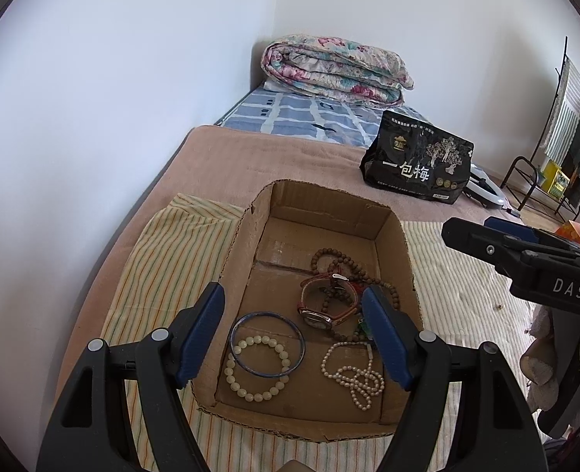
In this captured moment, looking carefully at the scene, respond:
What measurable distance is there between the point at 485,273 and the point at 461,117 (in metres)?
1.771

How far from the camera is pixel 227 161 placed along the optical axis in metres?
0.431

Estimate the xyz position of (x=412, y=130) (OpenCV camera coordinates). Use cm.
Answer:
(23.2, -19.7, 37.8)

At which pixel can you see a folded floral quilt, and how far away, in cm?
(337, 70), 90.3 cm

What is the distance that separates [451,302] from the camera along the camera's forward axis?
0.268 meters

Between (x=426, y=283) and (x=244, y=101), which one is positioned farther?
(x=244, y=101)

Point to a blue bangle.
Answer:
[239,325]

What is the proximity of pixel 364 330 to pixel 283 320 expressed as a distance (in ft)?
0.276

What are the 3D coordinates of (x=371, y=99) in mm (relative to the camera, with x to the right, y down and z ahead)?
(403, -665, 993)

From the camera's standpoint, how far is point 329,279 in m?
0.244

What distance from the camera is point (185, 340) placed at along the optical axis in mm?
73

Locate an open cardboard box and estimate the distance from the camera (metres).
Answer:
[395, 237], 0.269 metres

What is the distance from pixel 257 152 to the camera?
47.2cm

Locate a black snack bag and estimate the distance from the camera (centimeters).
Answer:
(418, 159), 40.3 centimeters

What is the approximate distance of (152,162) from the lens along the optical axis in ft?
1.180

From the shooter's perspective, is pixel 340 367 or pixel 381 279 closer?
pixel 340 367

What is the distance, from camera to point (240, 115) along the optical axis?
694 millimetres

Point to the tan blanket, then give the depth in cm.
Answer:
(271, 155), 47.1 cm

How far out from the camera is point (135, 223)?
289 mm

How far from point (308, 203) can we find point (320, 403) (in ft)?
0.767

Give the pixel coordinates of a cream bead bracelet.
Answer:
[256,369]

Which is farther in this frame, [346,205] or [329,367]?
[346,205]

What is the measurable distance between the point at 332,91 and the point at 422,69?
2.875 feet
